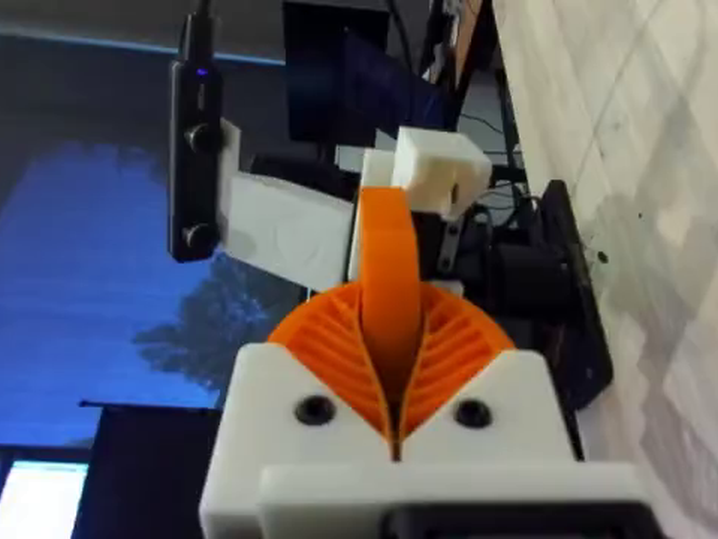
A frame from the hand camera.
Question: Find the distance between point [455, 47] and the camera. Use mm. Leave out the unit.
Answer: 1301

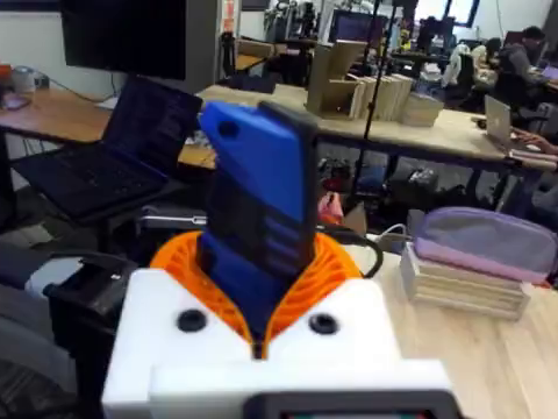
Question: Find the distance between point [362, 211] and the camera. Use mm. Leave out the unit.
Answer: 1172

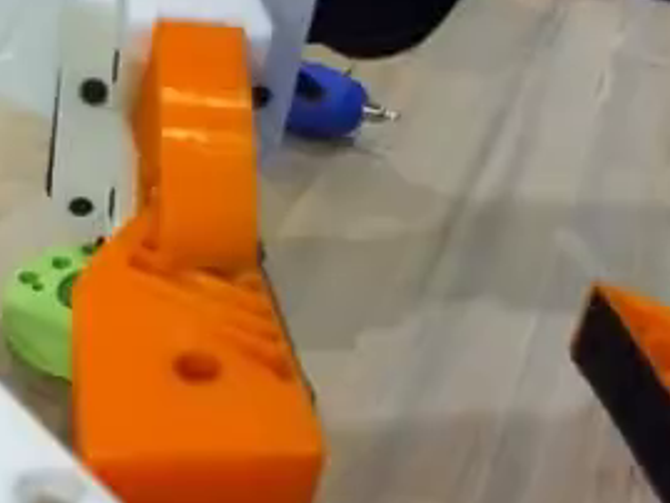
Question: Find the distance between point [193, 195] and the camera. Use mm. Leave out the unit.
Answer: 168

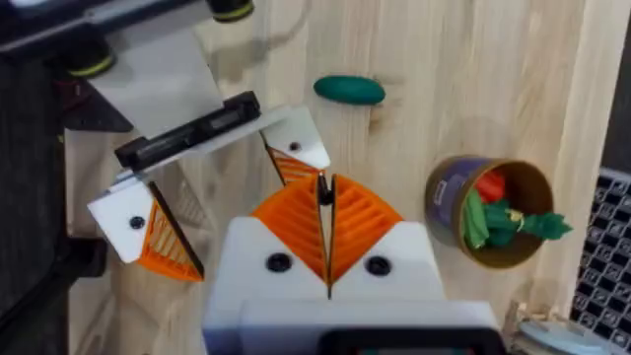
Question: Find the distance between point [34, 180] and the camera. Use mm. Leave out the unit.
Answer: 1130

